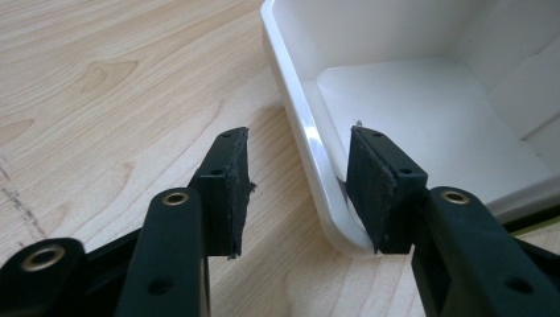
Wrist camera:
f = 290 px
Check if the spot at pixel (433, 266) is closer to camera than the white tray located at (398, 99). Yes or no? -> yes
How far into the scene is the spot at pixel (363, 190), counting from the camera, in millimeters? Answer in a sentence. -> The distance between the lens and the spot at pixel (363, 190) is 97mm.
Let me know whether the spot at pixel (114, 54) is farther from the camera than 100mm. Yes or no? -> yes
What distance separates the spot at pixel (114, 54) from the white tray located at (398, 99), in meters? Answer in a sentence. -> Going straight from the spot at pixel (114, 54) to the white tray located at (398, 99) covers 0.193m.
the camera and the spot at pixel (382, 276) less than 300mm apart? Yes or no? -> yes
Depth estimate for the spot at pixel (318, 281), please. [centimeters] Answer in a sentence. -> The spot at pixel (318, 281) has a depth from the camera of 13.2cm.
